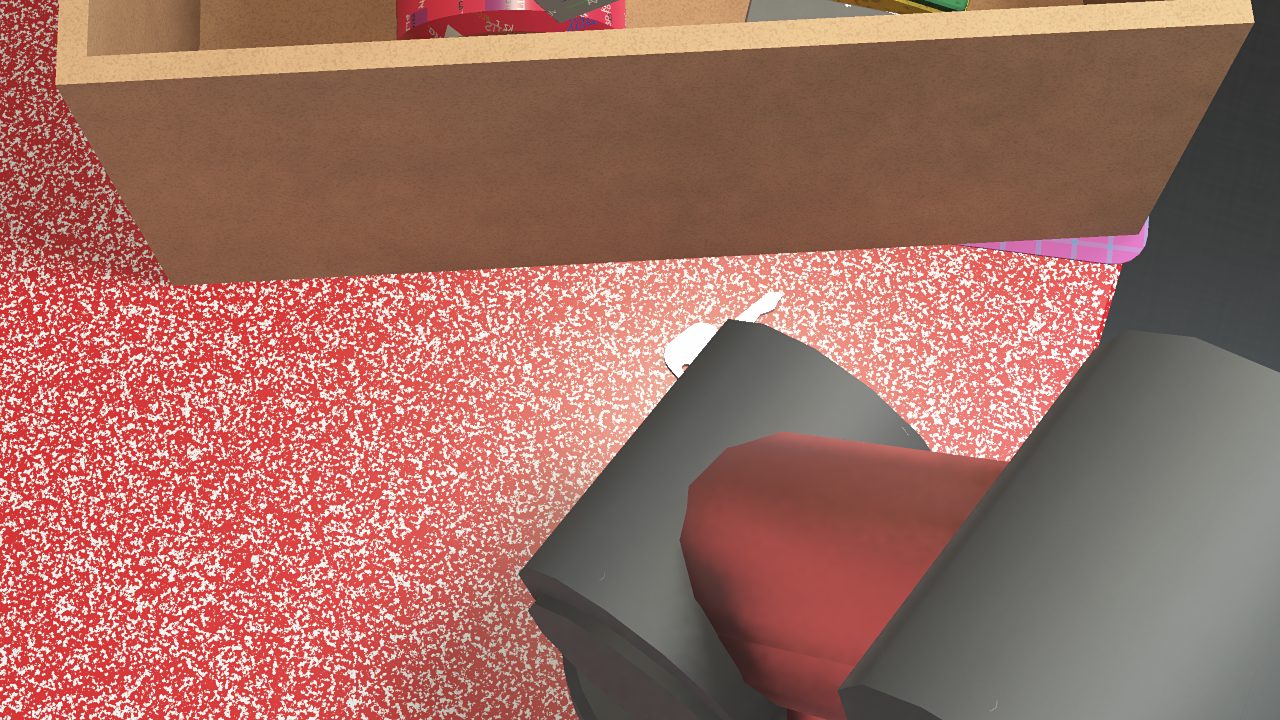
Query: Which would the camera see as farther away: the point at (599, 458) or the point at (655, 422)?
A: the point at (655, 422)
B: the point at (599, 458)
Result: B: the point at (599, 458)
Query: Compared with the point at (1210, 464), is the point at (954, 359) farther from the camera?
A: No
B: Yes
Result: B: Yes
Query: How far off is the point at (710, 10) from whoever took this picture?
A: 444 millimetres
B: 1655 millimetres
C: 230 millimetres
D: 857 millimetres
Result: D: 857 millimetres
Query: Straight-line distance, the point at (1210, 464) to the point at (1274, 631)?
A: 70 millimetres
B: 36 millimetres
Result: B: 36 millimetres
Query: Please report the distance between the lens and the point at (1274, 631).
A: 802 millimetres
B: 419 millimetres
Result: B: 419 millimetres
